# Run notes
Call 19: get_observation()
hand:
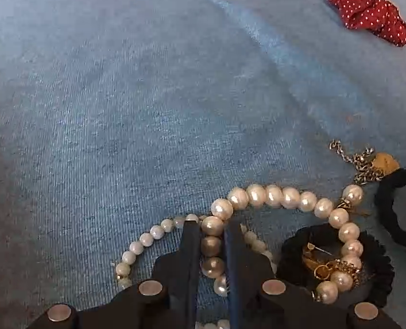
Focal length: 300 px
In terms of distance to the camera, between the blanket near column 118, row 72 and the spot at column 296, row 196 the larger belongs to the blanket near column 118, row 72.
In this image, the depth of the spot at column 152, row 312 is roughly 75mm.
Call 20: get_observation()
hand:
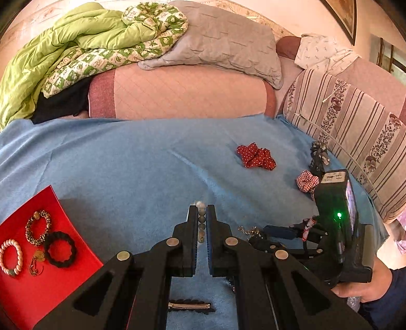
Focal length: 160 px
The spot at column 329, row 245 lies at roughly 107mm from the camera.
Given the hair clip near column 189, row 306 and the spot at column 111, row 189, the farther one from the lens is the spot at column 111, row 189.
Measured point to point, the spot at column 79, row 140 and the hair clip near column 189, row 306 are 414mm apart.
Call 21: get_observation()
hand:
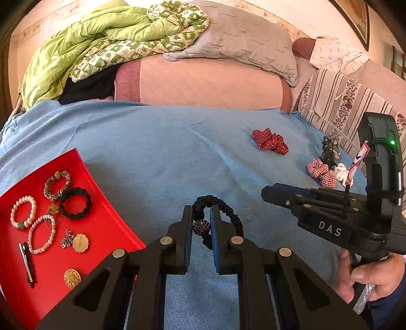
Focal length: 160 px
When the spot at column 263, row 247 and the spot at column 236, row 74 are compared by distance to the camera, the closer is the spot at column 263, row 247.
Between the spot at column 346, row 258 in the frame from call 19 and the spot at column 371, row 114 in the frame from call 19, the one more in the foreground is the spot at column 346, row 258 in the frame from call 19.
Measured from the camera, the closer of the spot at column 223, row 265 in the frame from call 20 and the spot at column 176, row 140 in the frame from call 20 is the spot at column 223, row 265 in the frame from call 20.
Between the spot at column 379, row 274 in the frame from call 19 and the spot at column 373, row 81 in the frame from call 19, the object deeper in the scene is the spot at column 373, row 81 in the frame from call 19.
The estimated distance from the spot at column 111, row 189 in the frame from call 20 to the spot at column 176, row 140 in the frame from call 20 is 209mm.
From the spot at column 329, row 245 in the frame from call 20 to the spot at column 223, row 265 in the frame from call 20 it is 129mm.
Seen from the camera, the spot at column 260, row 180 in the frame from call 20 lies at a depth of 335mm.
